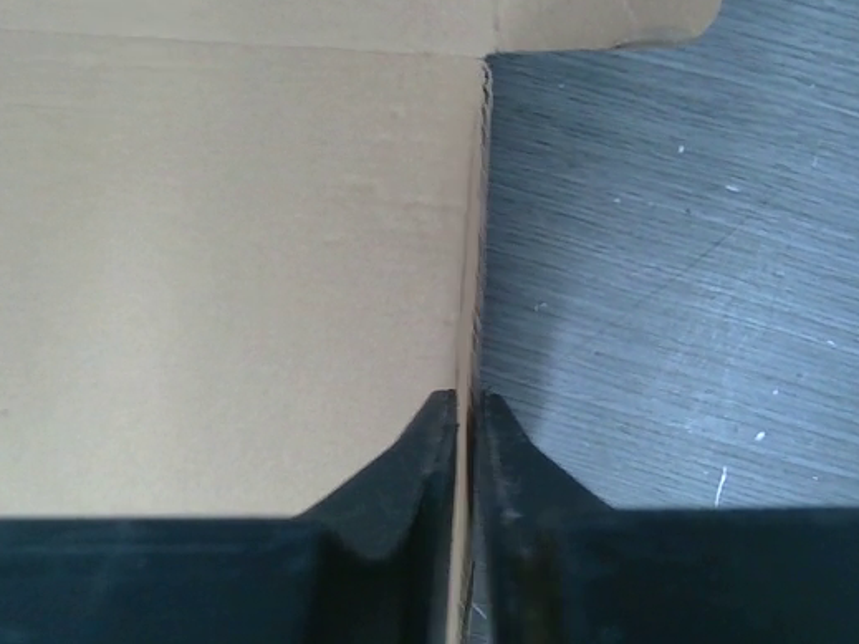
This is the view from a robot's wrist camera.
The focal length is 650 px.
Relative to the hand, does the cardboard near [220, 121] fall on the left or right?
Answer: left
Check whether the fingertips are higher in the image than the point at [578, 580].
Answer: yes
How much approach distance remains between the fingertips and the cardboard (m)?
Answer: 0.116
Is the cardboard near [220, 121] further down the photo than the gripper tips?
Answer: no
